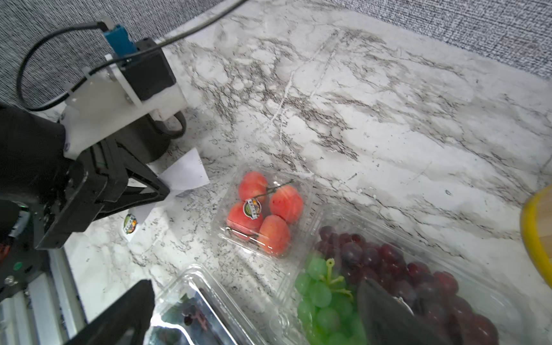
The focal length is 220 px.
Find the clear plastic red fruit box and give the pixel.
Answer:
(263,211)

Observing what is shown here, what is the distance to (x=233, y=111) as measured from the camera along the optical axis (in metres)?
0.40

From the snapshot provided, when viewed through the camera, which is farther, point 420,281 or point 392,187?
point 392,187

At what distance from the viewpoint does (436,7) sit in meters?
0.45

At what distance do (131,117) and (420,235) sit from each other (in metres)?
0.33

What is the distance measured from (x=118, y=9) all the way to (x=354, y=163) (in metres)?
0.66

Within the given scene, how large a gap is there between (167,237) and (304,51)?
0.44m

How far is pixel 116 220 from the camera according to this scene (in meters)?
0.30

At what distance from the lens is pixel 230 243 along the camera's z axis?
0.28 meters

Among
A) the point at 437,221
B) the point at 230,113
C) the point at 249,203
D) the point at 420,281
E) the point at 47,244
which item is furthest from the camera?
the point at 230,113

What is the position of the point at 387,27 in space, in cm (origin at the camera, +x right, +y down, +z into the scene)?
(24.1, -29.6, 49.5)

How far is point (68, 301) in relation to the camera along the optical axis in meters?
0.25

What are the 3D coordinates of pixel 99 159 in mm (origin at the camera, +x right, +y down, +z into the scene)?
(-137, -10, 154)

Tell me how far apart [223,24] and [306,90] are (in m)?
0.33

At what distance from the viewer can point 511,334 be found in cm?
23.2

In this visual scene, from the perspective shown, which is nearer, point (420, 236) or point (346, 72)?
point (420, 236)

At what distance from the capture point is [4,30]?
39.8 centimetres

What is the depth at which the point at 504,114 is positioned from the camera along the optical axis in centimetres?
36.5
